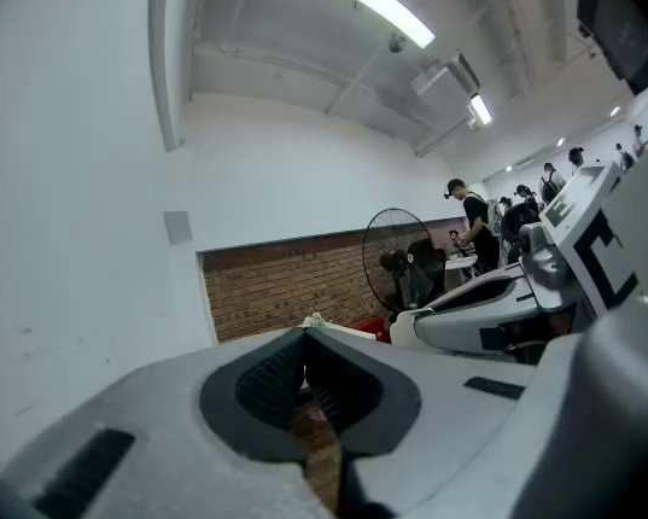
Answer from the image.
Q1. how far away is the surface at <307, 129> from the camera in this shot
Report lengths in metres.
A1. 1.775 m.

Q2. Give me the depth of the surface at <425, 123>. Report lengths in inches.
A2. 107.2 in.

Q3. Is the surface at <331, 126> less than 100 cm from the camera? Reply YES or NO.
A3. NO.

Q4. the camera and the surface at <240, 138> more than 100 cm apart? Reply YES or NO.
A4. YES.

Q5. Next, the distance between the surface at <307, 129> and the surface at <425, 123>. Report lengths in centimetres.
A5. 257.8 cm.

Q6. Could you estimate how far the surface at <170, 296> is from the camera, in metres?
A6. 0.787 m.

